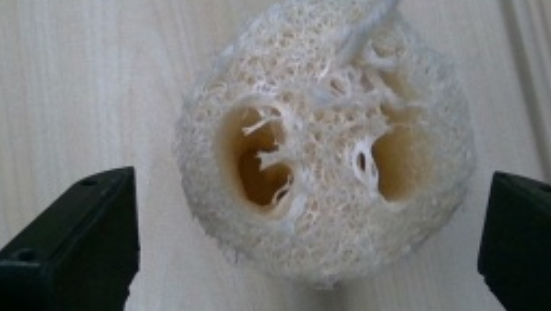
Give an estimate of the distance between the table at (76, 31) and the spot at pixel (340, 210). (Unit: centimeters) Number only.
14.1
For the log: distance between the loofah sponge at (323, 132) and the spot at pixel (137, 165) in centimeters? Number only.
10.2
What's the camera depth reading for the spot at pixel (197, 33) in centimeters? Number only.
18.3
Kindly provide the distance between the spot at pixel (78, 128) and the spot at pixel (381, 158). (Unit: centimeters) Number only.
12.7
What's the distance to the table at (76, 31) from the camera position in centimeters? Number only.
18.5
For this image, determine the depth of the loofah sponge at (323, 132). (Unit: centimeters) Number only.
9.9
between the spot at pixel (137, 165) and the spot at pixel (318, 277) which is further from camera
spot at pixel (137, 165)
How far are the spot at pixel (318, 277) and the spot at pixel (361, 96) from each other in centimeters? Number only.
4.0
